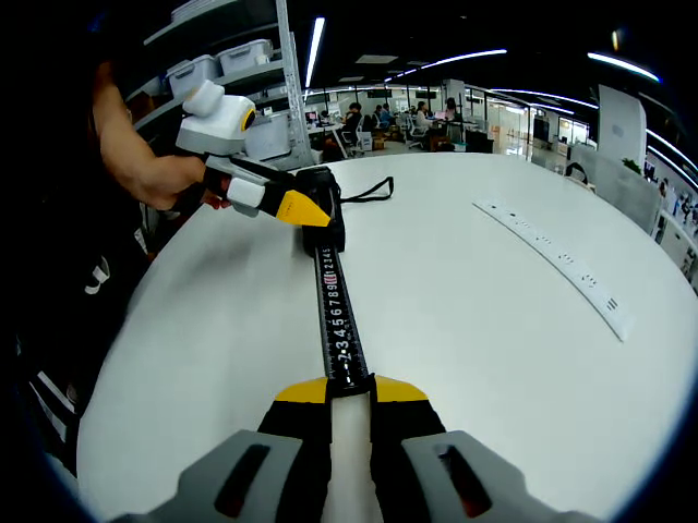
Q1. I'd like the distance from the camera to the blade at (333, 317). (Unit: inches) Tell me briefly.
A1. The camera sees the blade at (333, 317) at a depth of 6.3in.

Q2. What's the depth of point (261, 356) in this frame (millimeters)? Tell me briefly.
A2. The depth of point (261, 356) is 151mm.

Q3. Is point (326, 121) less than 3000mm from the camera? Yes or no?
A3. No

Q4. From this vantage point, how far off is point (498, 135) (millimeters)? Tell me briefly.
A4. The distance between the lens and point (498, 135) is 4116mm.

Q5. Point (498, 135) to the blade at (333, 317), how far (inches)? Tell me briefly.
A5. Going straight from point (498, 135) to the blade at (333, 317) covers 247.0in.

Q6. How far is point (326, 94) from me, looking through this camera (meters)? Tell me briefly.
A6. Point (326, 94) has a depth from the camera of 4.830m.

